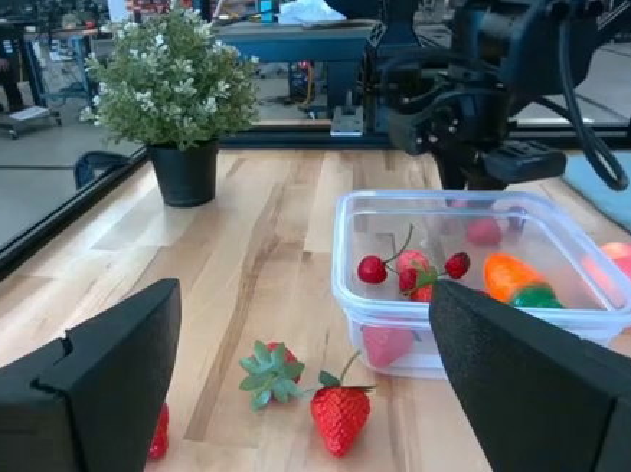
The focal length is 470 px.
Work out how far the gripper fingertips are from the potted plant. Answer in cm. 39.5cm.
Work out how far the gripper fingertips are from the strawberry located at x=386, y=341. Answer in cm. 19.0cm.
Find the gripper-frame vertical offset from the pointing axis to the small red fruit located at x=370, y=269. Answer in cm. Down by 11.1cm.
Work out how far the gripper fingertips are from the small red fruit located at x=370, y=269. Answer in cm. 27.3cm.
